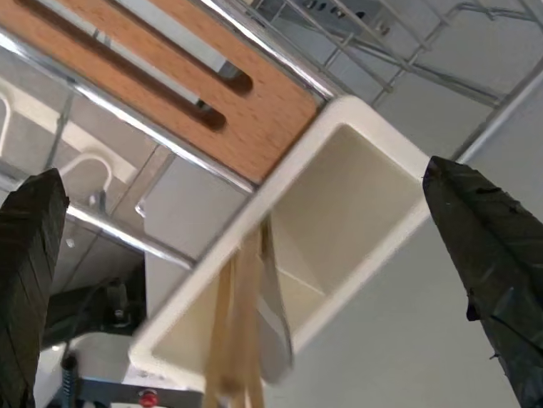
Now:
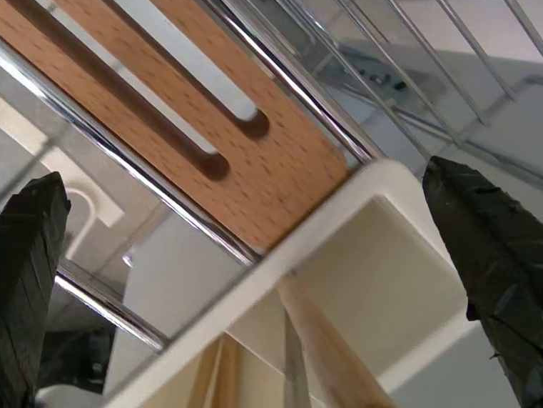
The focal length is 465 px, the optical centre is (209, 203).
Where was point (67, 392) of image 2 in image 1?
[96, 338]
